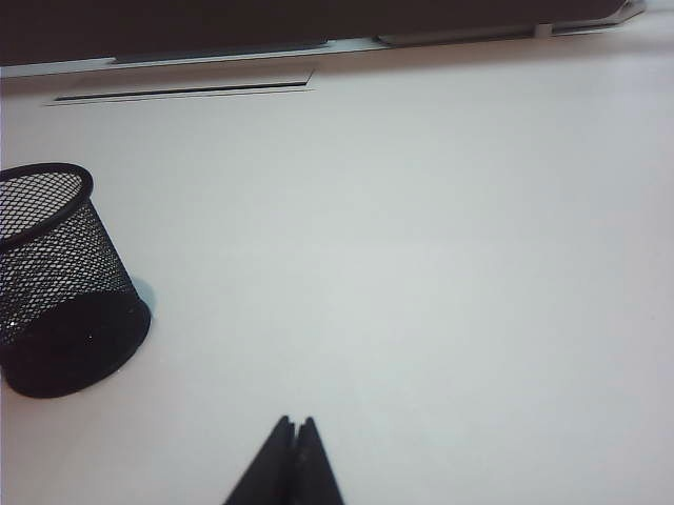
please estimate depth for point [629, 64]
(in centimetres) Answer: ~56.9 cm.
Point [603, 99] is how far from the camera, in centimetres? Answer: ~49.8 cm.
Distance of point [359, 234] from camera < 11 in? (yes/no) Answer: No.
